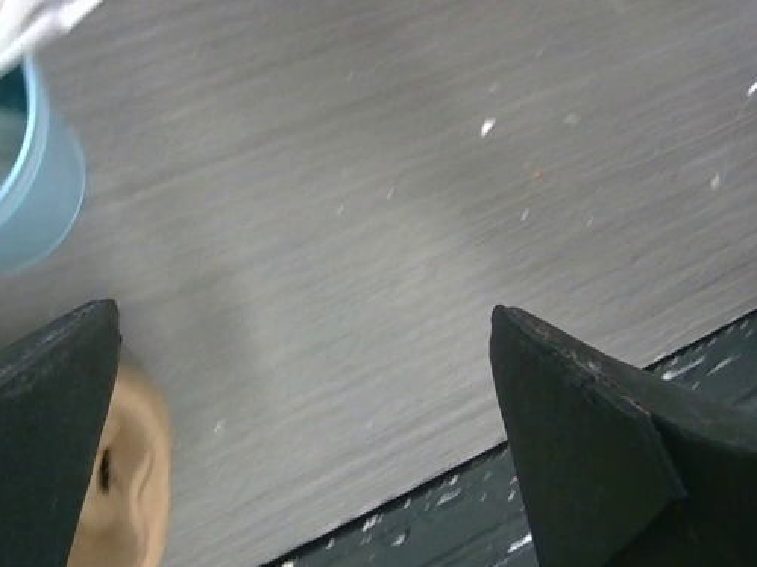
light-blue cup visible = Yes.
